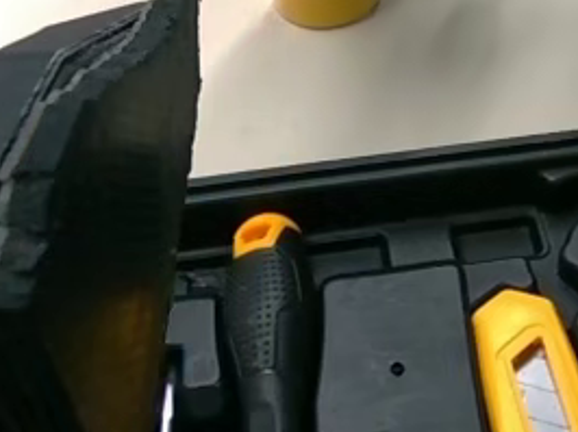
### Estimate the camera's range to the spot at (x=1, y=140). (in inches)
2.6 in

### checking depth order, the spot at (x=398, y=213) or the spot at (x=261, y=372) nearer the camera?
the spot at (x=261, y=372)

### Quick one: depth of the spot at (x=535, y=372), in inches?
9.2 in

